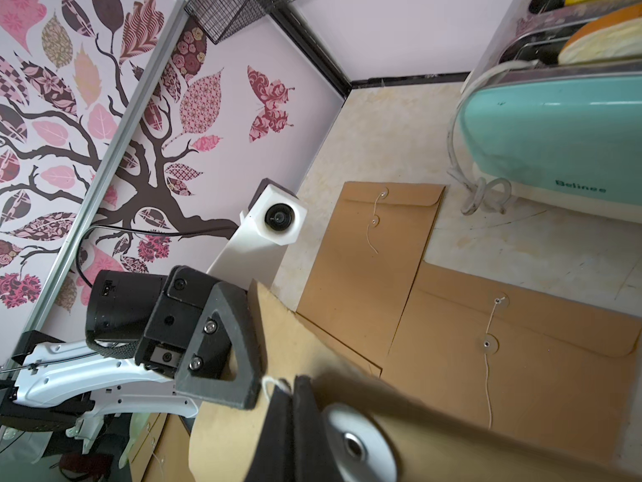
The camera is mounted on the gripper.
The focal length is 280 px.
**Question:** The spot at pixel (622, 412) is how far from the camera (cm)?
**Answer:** The camera sees the spot at pixel (622, 412) at a depth of 31.4 centimeters.

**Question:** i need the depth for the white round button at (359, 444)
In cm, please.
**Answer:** Looking through the camera, the white round button at (359, 444) is about 8.1 centimeters away.

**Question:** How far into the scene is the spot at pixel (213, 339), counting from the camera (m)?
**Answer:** From the lens, the spot at pixel (213, 339) is about 0.164 meters away.

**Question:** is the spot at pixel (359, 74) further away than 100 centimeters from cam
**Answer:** No

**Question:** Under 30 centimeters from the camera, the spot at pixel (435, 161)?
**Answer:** No

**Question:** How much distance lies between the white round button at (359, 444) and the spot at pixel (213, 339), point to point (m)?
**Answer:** Measured point to point, the white round button at (359, 444) and the spot at pixel (213, 339) are 0.113 meters apart.

